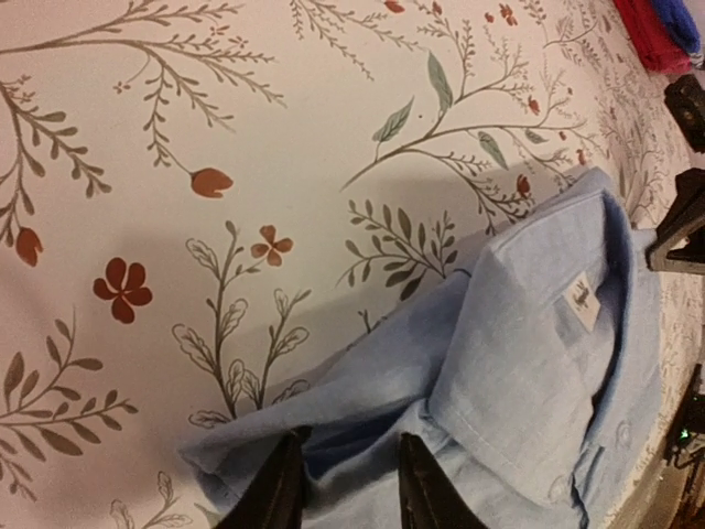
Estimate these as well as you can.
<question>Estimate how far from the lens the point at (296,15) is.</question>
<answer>About 11.6 cm.</answer>
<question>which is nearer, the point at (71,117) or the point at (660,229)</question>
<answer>The point at (71,117), by the look of it.</answer>
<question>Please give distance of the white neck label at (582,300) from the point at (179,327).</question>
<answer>roughly 15.2 cm</answer>
